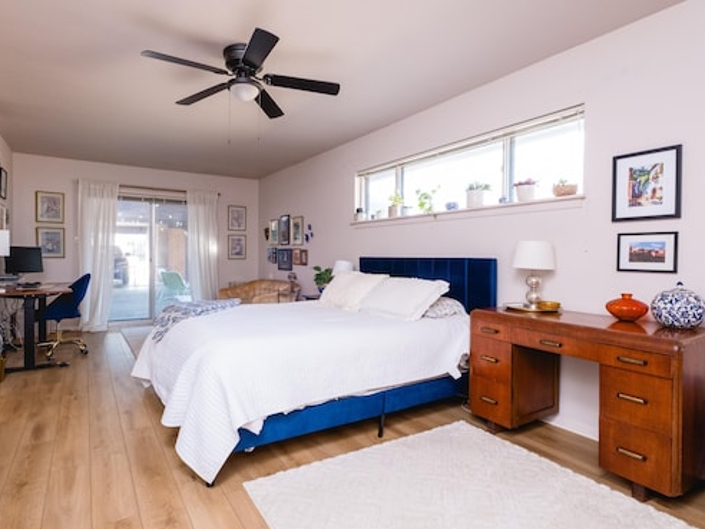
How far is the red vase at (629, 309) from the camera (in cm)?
232.6
